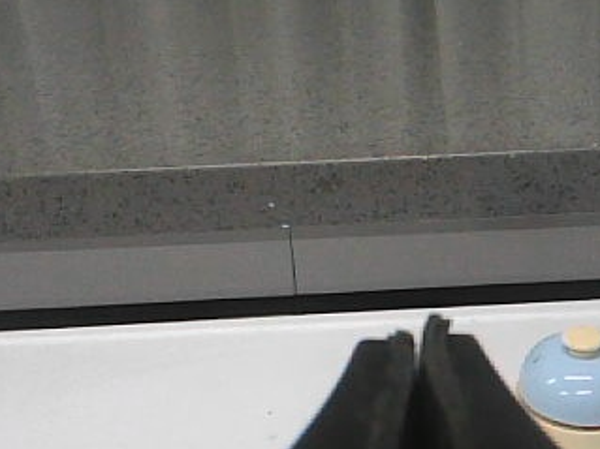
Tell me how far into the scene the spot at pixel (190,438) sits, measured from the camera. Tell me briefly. The depth is 45.2 cm.
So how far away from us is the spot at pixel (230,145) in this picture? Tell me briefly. It's about 54.6 cm away.
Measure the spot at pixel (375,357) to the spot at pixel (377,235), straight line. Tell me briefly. About 42.5 cm, straight-line.
